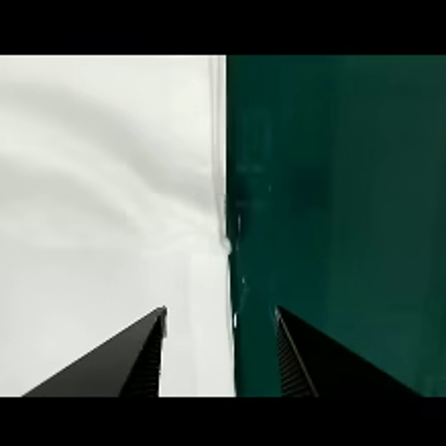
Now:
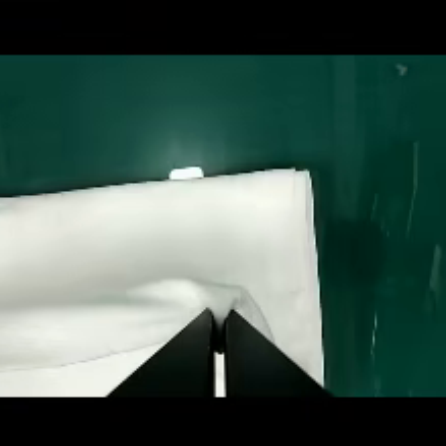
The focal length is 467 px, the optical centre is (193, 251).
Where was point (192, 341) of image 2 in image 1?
on the gripper
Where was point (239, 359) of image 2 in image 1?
on the gripper
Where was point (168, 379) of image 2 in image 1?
on the gripper
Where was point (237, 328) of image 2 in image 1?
on the gripper
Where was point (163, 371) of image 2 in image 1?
on the gripper
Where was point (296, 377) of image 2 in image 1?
on the gripper
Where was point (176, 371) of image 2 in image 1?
on the gripper
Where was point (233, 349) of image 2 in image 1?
on the gripper
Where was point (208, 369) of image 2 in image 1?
on the gripper
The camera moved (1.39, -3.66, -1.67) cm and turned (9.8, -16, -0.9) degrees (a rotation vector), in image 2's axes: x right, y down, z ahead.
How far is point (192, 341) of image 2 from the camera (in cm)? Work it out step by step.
Match in image 1: it moves with the camera, so can't triangulate
Depth ≈ 13.5 cm
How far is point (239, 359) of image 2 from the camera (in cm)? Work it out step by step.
Match in image 1: it moves with the camera, so can't triangulate
Depth ≈ 12.6 cm
